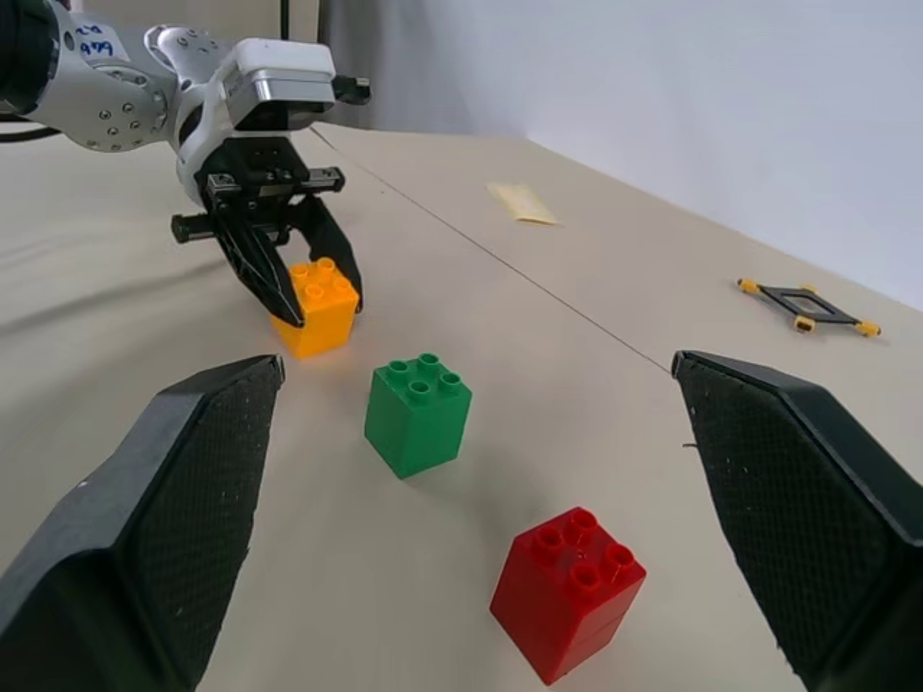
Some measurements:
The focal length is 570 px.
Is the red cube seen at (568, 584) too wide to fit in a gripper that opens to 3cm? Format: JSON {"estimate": true}
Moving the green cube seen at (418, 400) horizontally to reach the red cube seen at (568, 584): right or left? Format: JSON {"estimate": "right"}
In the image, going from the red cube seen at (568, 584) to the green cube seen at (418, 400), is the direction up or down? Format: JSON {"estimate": "up"}
